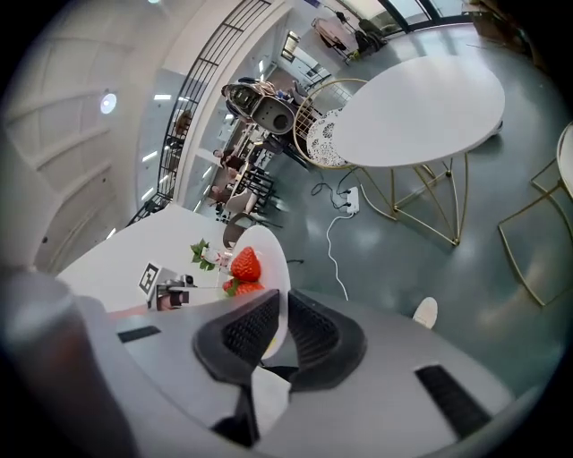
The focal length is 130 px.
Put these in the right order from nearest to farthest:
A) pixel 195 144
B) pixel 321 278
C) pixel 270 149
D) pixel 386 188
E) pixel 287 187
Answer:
1. pixel 386 188
2. pixel 321 278
3. pixel 270 149
4. pixel 287 187
5. pixel 195 144

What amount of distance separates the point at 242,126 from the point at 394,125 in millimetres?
5034

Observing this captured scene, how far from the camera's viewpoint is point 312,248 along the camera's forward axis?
1.264 m

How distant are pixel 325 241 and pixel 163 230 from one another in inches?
132.94

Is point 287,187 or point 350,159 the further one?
point 287,187

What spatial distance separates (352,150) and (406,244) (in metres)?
0.664

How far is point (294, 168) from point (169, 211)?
317.6cm

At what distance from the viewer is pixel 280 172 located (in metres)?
2.909

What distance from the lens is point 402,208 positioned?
2.223 feet

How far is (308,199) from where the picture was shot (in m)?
1.610

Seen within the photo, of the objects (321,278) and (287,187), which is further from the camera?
(287,187)

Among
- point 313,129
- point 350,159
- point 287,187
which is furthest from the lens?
point 287,187

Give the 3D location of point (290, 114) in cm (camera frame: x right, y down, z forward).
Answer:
(5.0, -113.0, 112.2)

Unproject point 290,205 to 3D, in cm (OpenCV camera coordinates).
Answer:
(7.2, -31.5, 195.2)

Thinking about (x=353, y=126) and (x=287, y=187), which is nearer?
(x=353, y=126)

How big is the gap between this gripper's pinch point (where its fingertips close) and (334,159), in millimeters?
672

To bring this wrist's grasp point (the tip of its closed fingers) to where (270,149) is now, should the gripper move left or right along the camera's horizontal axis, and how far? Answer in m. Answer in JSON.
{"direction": "left", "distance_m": 0.214}

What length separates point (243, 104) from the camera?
1.084 metres

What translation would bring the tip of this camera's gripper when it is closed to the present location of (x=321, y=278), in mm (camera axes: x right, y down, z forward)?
(299, 364, 922)

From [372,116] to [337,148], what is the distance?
0.137 meters

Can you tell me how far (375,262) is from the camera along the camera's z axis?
0.728m

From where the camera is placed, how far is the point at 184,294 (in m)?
0.167

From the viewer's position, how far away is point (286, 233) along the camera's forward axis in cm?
177.8

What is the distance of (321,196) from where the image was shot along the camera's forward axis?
1.410 metres

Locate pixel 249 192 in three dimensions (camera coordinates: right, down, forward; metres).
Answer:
(-0.535, -0.505, 1.931)

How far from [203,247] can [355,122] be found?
3.655 ft

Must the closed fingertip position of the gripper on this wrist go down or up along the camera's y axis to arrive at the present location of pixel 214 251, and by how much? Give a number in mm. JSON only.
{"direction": "down", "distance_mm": 111}
